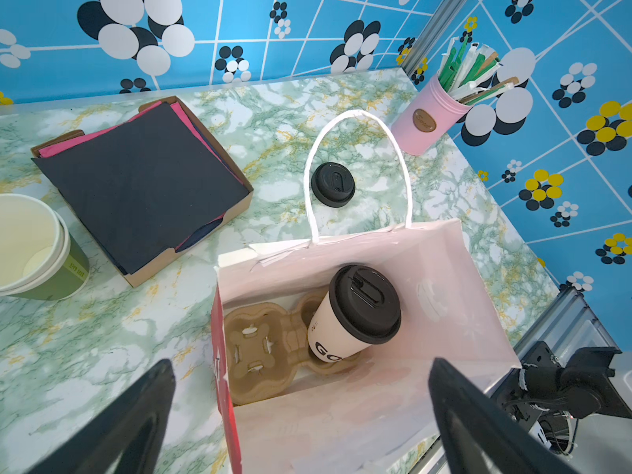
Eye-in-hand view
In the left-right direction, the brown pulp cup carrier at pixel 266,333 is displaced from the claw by 3.9 cm left.
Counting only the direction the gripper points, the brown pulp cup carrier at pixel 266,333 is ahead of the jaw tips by 19.2 cm.
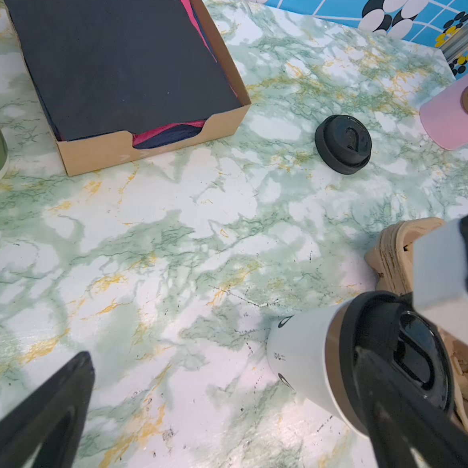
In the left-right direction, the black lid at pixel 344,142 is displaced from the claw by 18.2 cm right.
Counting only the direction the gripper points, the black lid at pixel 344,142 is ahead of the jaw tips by 33.2 cm.
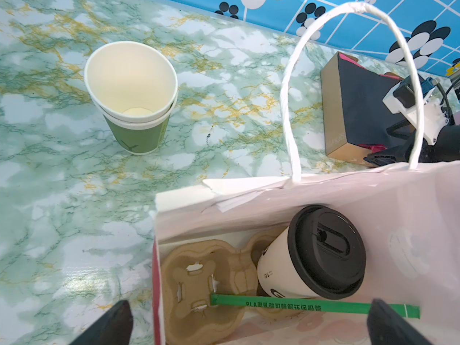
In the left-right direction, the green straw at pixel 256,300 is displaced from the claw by 1.4 cm right.
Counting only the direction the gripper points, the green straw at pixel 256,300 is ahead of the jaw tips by 13.2 cm.
